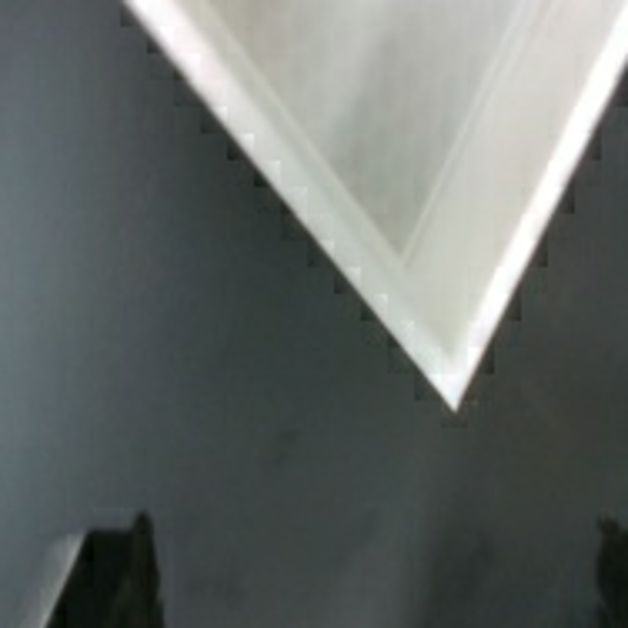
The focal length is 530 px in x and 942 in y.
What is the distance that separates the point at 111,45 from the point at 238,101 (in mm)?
52

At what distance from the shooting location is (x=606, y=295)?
0.514ft

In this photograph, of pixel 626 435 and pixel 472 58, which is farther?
pixel 626 435

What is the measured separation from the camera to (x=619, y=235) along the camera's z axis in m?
0.153

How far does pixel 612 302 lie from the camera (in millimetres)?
157

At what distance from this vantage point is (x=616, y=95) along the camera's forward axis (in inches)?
5.69

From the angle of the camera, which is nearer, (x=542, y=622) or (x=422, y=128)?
(x=422, y=128)

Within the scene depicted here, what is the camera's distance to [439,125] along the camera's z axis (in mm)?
140

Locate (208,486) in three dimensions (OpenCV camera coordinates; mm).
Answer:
(-30, 28, 154)

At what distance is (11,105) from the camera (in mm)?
128

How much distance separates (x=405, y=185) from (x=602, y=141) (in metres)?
0.058

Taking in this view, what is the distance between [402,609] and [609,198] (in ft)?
0.311

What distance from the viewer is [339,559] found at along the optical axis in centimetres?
16.4

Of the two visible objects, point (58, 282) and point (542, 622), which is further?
point (542, 622)

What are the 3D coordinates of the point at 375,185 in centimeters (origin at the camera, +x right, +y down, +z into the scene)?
(1.7, -2.0, 14.1)

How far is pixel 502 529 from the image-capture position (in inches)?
6.64

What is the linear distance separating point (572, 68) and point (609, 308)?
0.219ft

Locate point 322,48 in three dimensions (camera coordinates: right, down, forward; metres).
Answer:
(0.002, -0.038, 0.133)

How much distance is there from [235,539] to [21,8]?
95 millimetres

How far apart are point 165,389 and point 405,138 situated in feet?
0.248

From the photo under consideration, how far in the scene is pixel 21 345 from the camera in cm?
13.9
